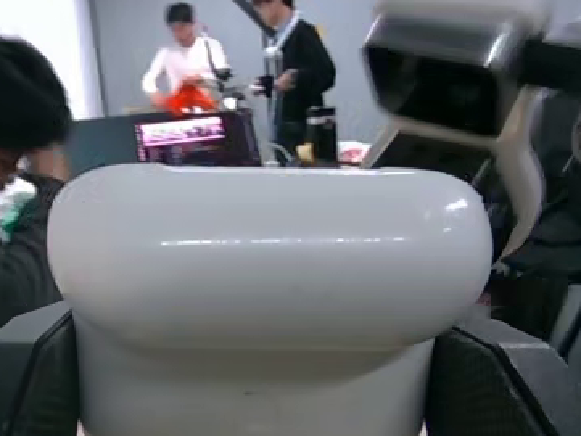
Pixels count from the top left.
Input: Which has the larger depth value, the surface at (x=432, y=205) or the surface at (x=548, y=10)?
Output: the surface at (x=548, y=10)
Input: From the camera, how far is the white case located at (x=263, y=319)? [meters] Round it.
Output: ~0.08 metres
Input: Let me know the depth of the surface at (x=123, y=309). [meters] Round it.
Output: ~0.08 metres
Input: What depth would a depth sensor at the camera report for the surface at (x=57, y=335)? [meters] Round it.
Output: ~0.08 metres
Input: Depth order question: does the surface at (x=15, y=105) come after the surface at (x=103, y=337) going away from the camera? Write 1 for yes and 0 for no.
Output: 1
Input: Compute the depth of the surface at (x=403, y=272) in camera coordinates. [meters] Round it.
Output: ~0.08 metres
